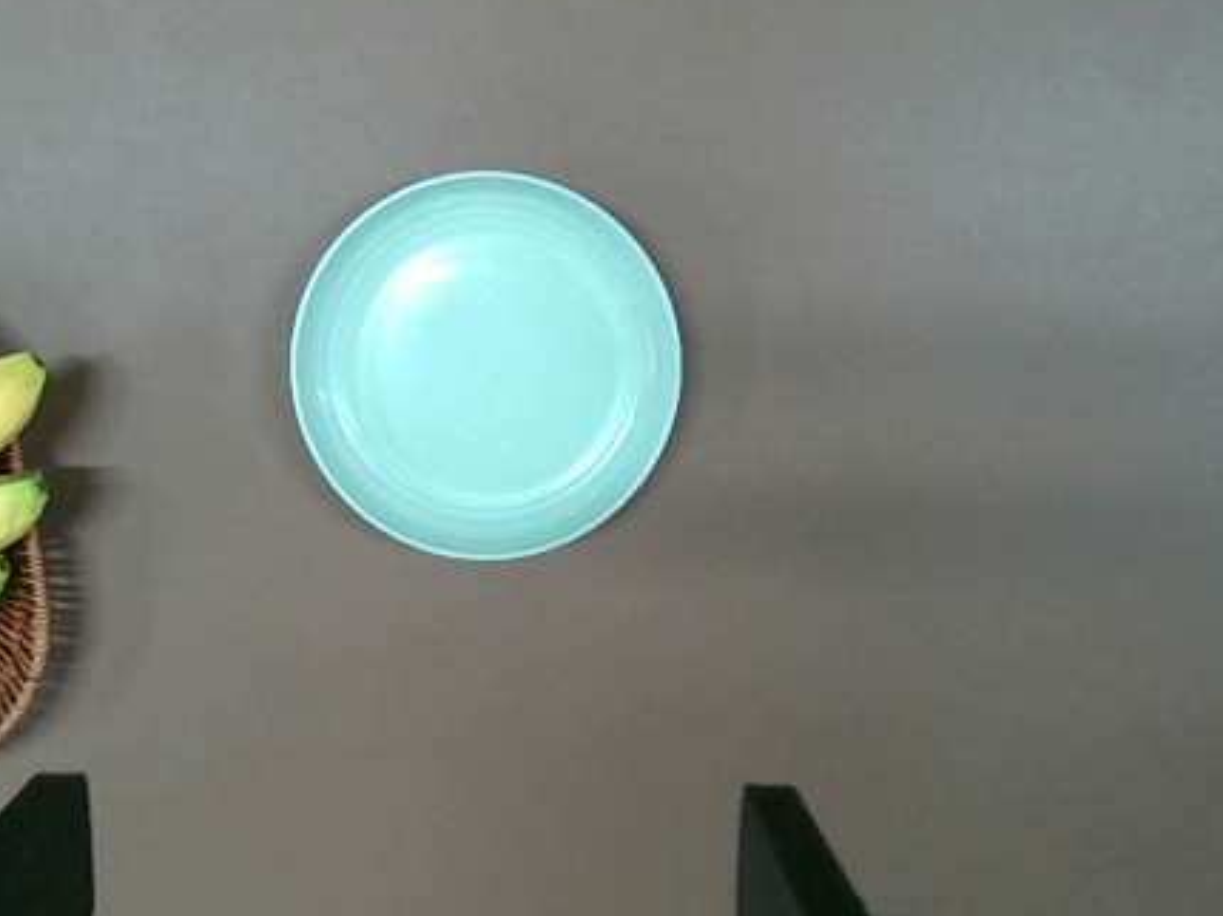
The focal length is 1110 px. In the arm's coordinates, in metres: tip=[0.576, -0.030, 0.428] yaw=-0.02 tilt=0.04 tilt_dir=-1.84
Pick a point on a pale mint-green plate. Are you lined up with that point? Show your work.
Pale mint-green plate: pixel (487, 334)
Where the gripper would land: (475, 447)
Offset right in the picture ≈ 0.008 m
Offset up in the picture ≈ 0.060 m
Picture right, in the arm's axes = (cos(yaw), sin(yaw)) = (cos(-0.02), sin(-0.02)) = (1.000, -0.020)
Picture up, in the arm's axes = (-sin(yaw), cos(yaw)) = (0.020, 1.000)
Move = offset right × picture right + offset up × picture up = 0.008 × (1.000, -0.020) + 0.060 × (0.020, 1.000) = (0.009, 0.060) m
Goal = tip + move = (0.576, -0.030) + (0.009, 0.060) = (0.585, 0.030) m
Length of the move = √(0.009² + 0.060²) = 0.061 m
Lined up (within 0.02 m)? 0.061 ≥ 0.02, so no
